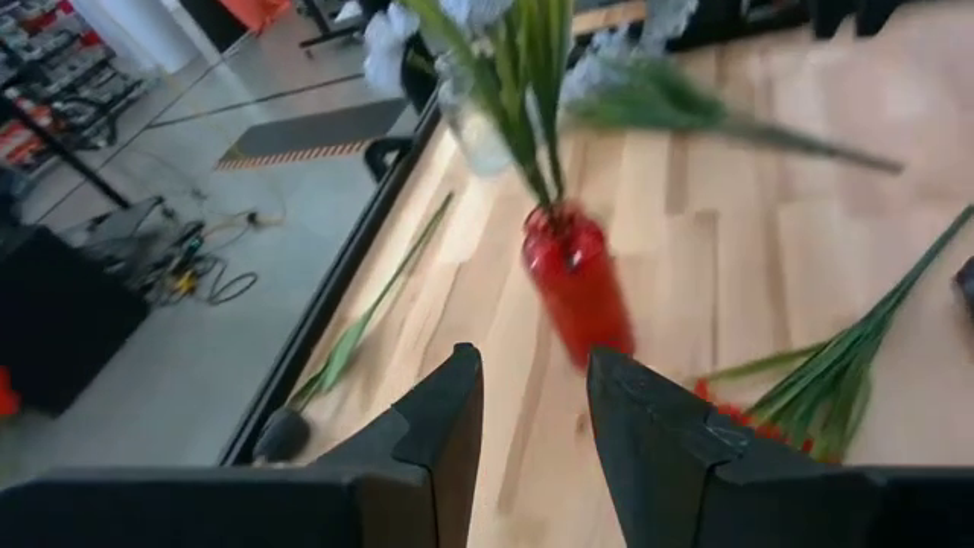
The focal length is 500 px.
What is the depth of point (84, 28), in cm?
459.3
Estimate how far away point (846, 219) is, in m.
0.361
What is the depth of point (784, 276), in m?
0.350
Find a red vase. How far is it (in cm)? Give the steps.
Position in the image: (566, 256)
Edges: (542, 296), (613, 270)
Size in pixels = √((613 − 542)² + (296 − 270)²) = 76 px
True size ≈ 4.5 cm
Depth = focal length × true size / size in pixels = 500 × 4.5 / 76 = 29.6 cm
